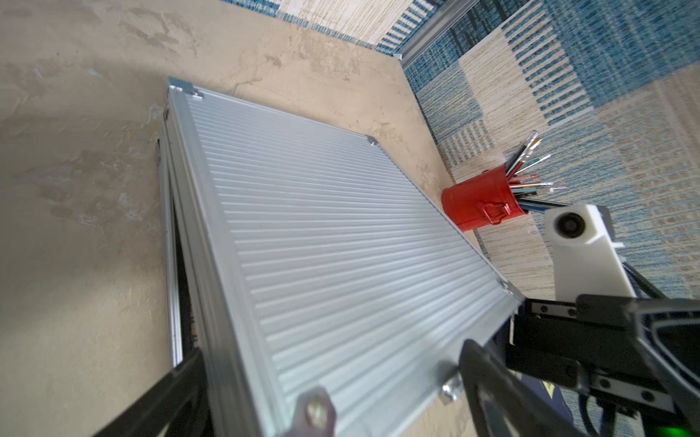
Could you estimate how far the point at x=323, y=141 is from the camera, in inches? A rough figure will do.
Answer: 9 inches
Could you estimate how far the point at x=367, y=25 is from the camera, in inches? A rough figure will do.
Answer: 18 inches
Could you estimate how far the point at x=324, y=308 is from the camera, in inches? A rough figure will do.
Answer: 4 inches
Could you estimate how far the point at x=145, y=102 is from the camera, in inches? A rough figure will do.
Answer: 8 inches
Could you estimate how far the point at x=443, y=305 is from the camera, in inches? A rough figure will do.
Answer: 5 inches
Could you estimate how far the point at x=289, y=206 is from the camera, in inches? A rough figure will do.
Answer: 5 inches
